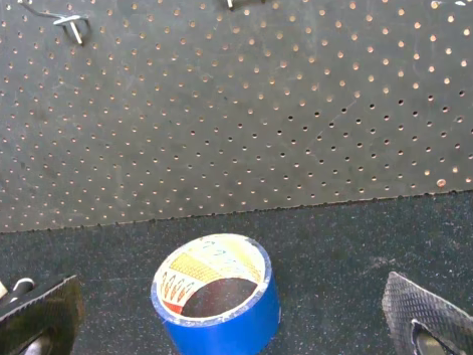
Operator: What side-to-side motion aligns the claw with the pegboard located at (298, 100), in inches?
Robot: 2.3 inches right.
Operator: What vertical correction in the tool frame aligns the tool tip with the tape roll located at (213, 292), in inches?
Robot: 5.9 inches down.
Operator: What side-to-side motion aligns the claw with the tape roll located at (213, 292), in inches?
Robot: 0.8 inches left.
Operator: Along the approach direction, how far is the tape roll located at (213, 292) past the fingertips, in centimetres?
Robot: 13.3 centimetres.
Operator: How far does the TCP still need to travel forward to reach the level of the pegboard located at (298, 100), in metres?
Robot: 0.244 metres.
